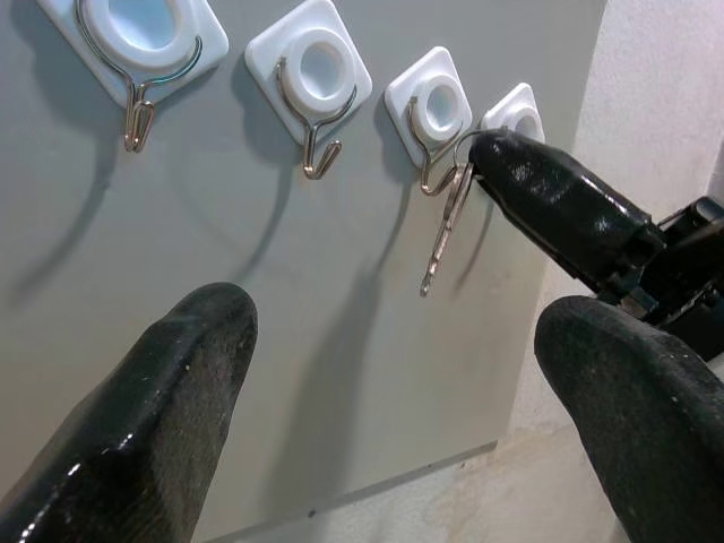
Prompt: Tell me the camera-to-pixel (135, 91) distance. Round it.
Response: 6 inches

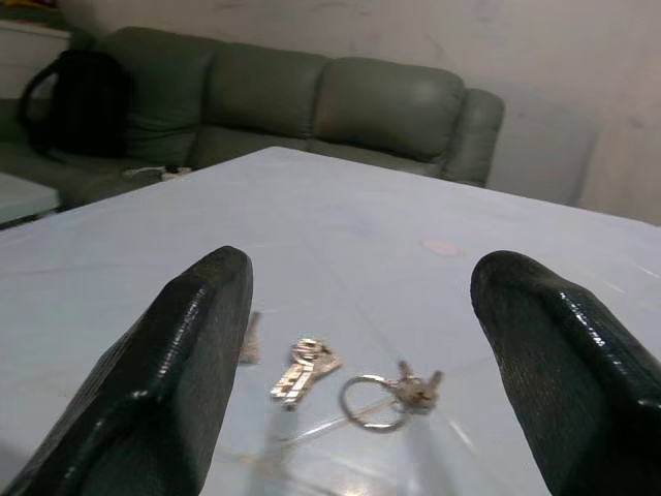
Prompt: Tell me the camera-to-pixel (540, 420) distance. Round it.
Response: 3 inches

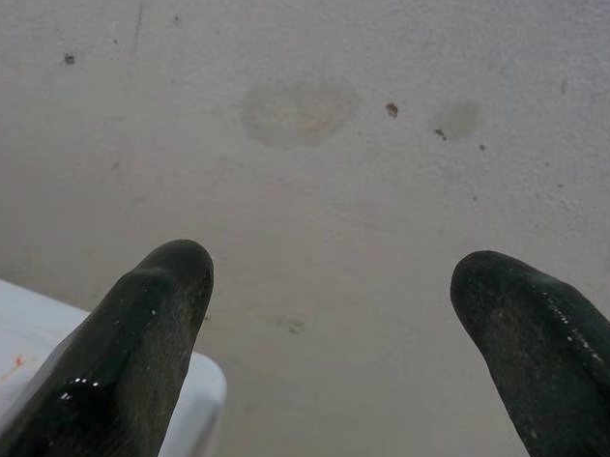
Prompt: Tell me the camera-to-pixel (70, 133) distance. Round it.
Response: 13 inches

